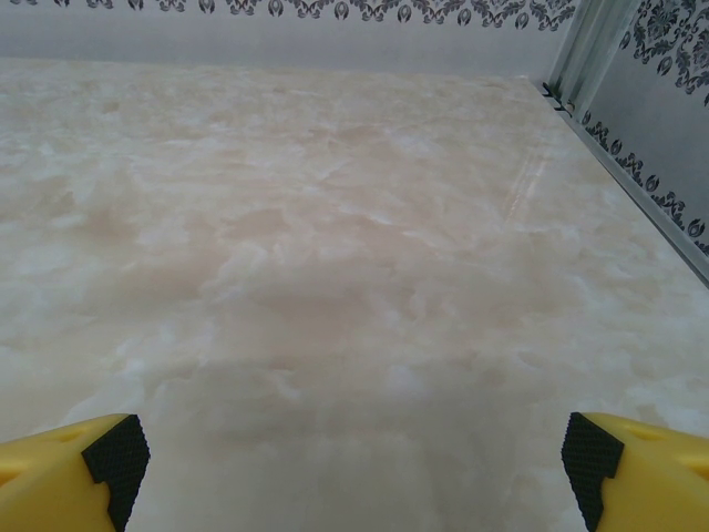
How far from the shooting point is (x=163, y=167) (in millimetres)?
282

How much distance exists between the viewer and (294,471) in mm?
160

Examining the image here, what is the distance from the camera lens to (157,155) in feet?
0.956

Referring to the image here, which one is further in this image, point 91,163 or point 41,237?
point 91,163

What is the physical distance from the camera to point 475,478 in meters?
0.164

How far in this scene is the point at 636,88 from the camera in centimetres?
39.6

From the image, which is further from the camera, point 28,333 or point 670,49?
point 670,49

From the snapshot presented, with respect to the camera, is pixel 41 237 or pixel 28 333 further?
pixel 41 237

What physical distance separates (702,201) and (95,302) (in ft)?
1.354

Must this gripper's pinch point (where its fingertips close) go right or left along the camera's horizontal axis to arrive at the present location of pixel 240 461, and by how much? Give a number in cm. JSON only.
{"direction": "left", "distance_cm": 4.3}

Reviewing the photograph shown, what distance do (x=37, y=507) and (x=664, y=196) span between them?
440mm

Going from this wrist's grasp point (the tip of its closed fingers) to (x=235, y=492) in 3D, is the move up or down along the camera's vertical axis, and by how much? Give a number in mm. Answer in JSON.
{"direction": "down", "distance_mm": 44}

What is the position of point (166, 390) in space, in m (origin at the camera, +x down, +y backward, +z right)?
(0.049, -0.178, -0.077)

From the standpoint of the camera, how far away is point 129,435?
0.088 m

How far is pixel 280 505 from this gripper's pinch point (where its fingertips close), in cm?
8.0

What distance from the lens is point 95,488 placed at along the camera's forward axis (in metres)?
0.078

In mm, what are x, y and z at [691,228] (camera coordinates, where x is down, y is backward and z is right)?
(-32, -331, 259)

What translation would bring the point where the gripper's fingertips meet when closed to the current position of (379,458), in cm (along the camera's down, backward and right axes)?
(3.6, -7.3, 0.9)

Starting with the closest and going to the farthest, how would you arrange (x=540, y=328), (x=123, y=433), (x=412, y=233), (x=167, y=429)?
(x=123, y=433)
(x=167, y=429)
(x=540, y=328)
(x=412, y=233)

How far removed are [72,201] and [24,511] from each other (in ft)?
0.776

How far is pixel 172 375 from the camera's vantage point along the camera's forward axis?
18.3 centimetres

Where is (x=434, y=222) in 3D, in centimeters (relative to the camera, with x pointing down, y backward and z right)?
(-3.0, -26.6, 4.9)

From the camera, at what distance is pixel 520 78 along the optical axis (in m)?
0.434

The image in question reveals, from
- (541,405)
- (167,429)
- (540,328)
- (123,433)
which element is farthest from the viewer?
(540,328)

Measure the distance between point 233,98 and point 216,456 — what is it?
290mm

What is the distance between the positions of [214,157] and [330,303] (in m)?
0.147

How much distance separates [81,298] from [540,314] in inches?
8.91
